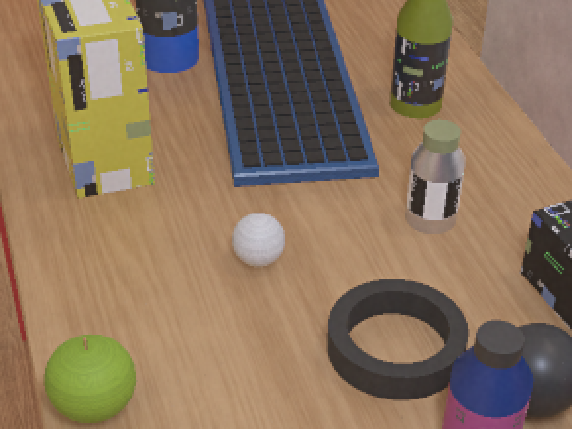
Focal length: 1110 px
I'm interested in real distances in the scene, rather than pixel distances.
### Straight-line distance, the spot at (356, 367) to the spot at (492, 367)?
132 mm

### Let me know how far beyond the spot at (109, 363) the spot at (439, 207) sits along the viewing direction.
176 mm

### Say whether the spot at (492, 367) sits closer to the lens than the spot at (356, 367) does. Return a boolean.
true

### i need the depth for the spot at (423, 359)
822 mm

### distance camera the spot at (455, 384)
698 mm

